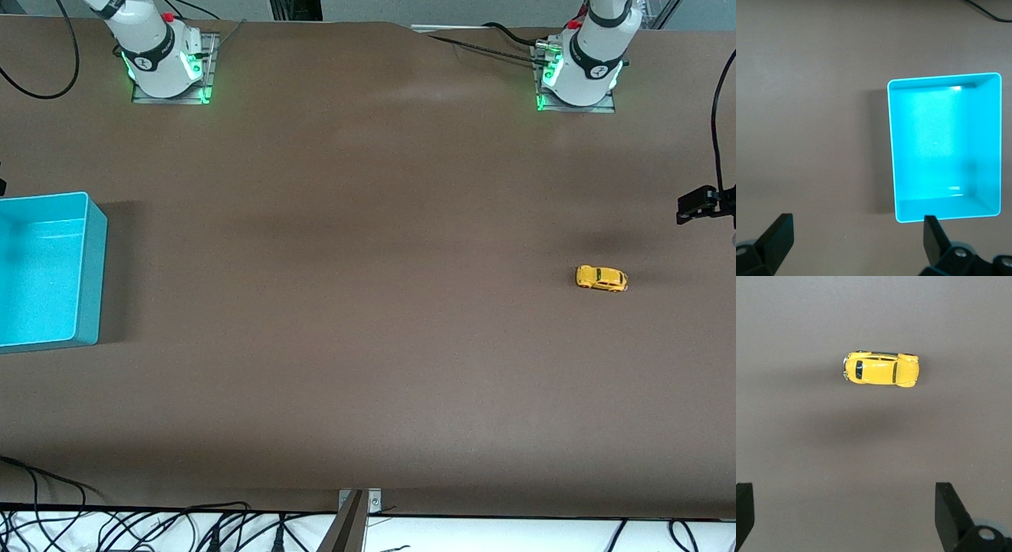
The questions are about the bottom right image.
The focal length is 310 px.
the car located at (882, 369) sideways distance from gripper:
right 3.4 centimeters
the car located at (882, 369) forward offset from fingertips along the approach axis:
26.7 centimeters
